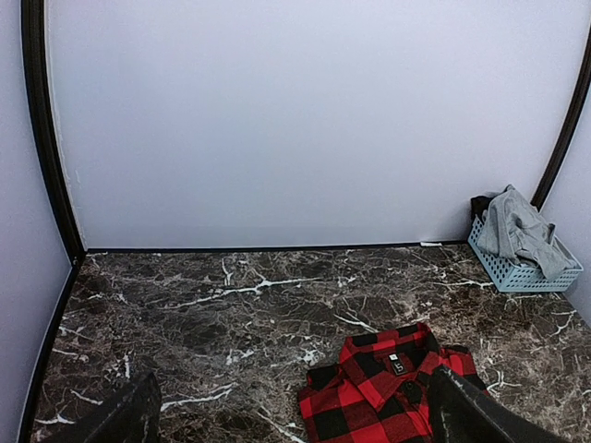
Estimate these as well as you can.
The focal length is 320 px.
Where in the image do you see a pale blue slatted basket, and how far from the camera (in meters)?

(517, 276), 0.553 meters

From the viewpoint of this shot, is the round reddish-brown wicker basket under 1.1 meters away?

This photo doesn't show any round reddish-brown wicker basket.

